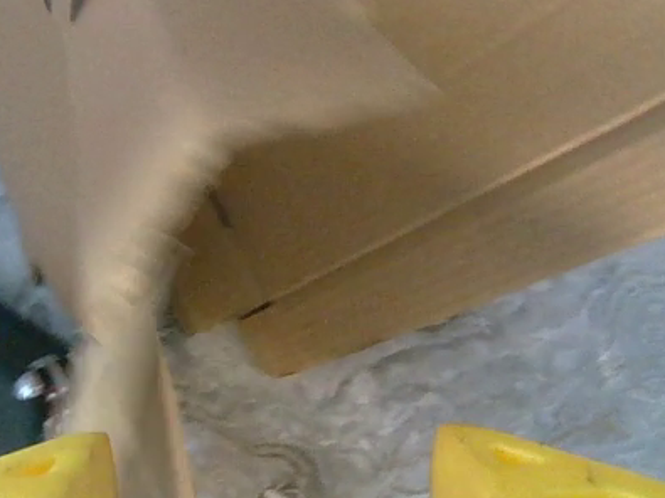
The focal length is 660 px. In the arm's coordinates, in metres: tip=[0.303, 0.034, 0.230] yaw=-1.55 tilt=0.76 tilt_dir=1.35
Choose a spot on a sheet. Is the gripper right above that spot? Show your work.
Sheet: pixel (450, 10)
Where the gripper would land: (663, 180)
Error right in the image ≈ -0.091 m
Error up in the image ≈ 0.065 m
Image right, in the arm's axes = (cos(yaw), sin(yaw)) = (cos(-1.55), sin(-1.55)) = (0.021, -1.000)
Image up, in the arm's axes = (-sin(yaw), cos(yaw)) = (1.000, 0.021)
Move = error right · image right + error up · image up = -0.091 · (0.021, -1.000) + 0.065 · (1.000, 0.021) = (0.063, 0.092) m
New position = tip + move = (0.303, 0.034) + (0.063, 0.092) = (0.366, 0.126) m
Length of the move = √(0.063² + 0.092²) = 0.112 m
Lined up (within 0.02 m)? 0.112 ≥ 0.02, so no
